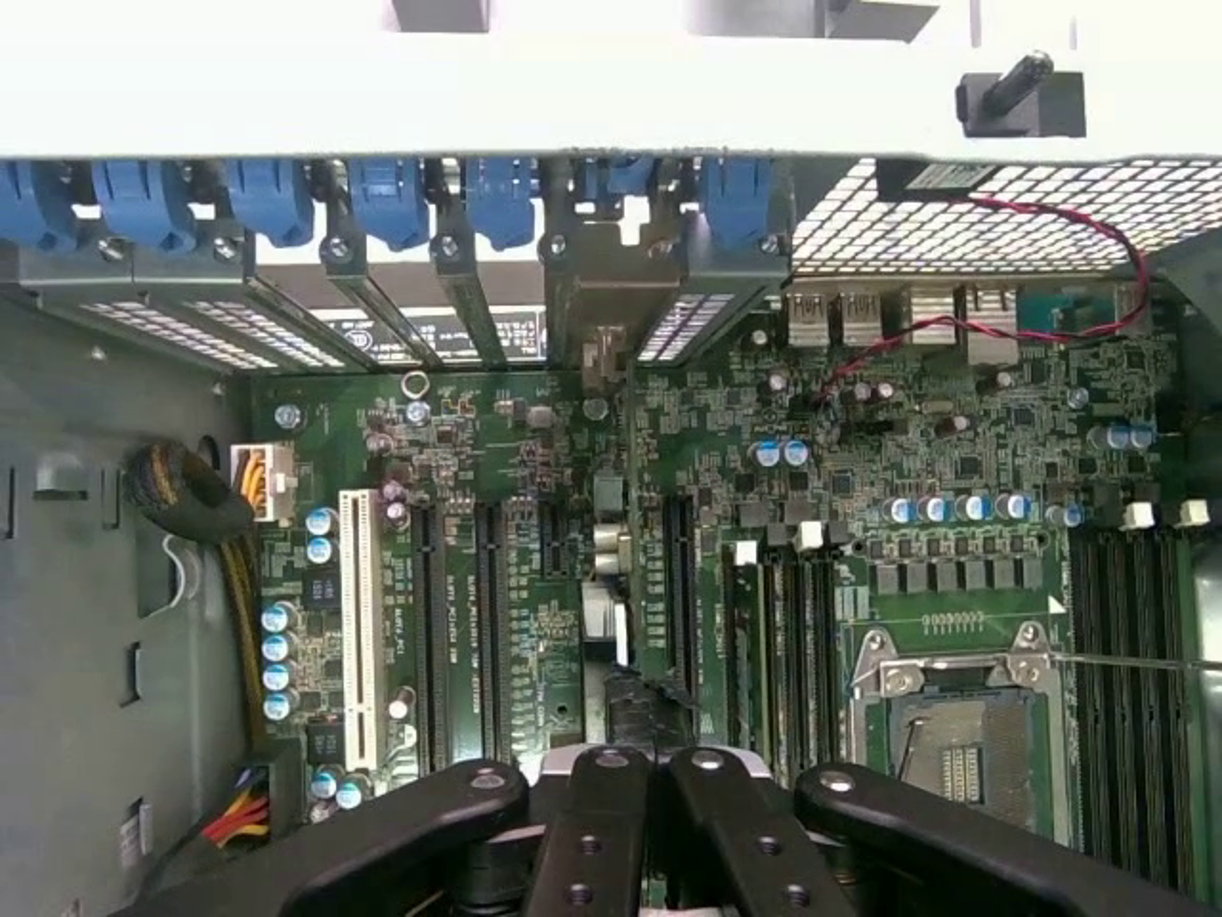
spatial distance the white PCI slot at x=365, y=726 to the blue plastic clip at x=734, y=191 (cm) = 18.9
